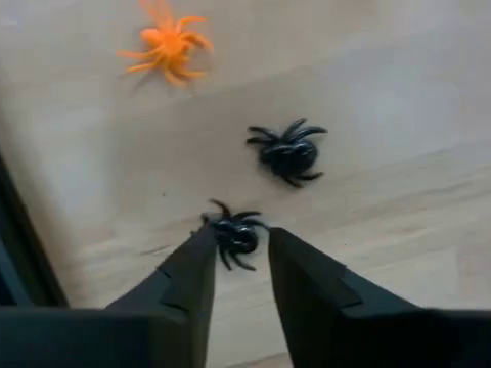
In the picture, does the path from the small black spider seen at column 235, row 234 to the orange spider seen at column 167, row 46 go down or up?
up
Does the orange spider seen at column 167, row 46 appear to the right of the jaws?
No.
